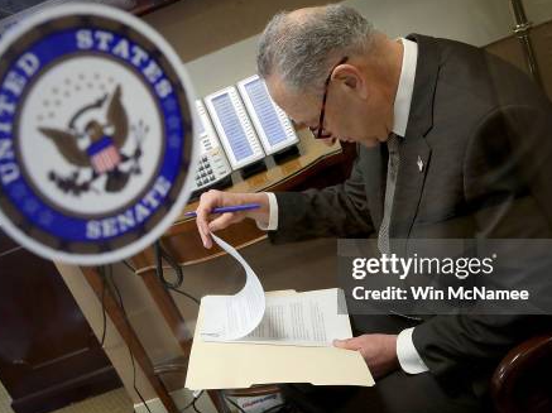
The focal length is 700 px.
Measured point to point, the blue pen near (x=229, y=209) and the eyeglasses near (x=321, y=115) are 8.0 inches apart.
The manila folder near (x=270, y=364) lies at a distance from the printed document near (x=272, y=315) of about 5.4 inches.
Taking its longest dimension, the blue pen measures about 4.9 inches.
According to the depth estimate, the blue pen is 43.1 inches from the camera.
